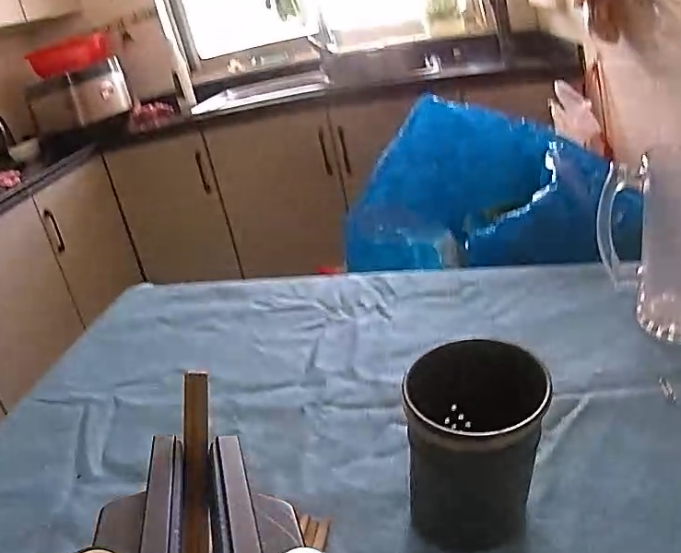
From the camera's viewpoint, the farther of the spot at 42,306 and the spot at 541,466 is the spot at 42,306.
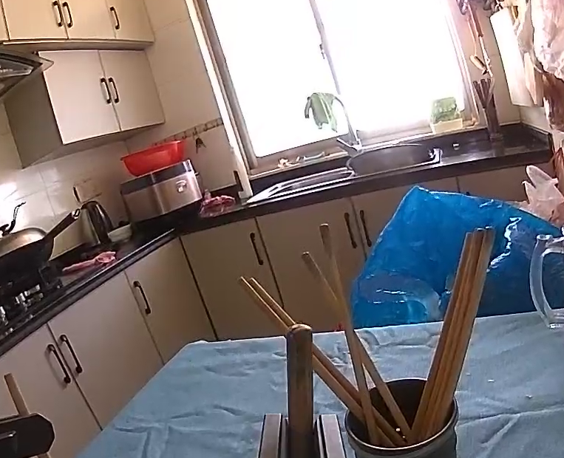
From the camera's viewpoint, the farther of the spot at 36,40 and the spot at 286,27 is the spot at 286,27.
